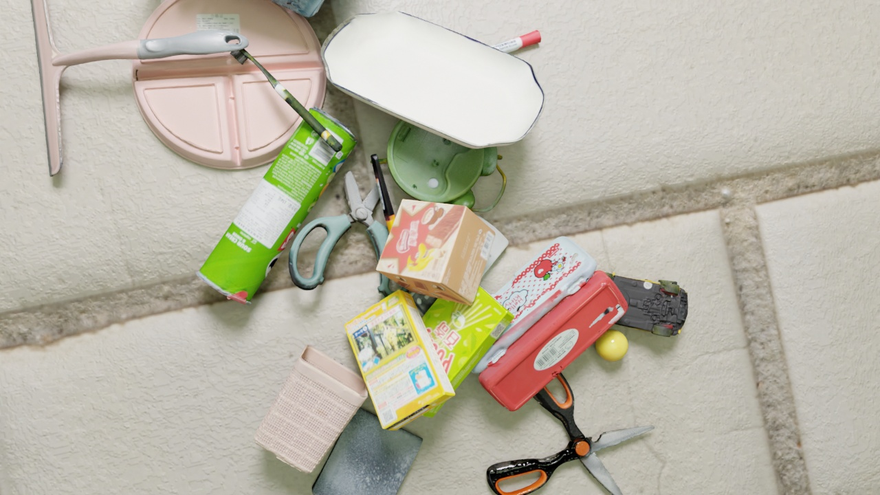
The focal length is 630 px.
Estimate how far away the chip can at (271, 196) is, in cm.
73.9
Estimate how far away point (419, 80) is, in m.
0.719
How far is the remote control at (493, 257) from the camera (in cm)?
79.1
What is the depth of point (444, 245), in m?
0.694
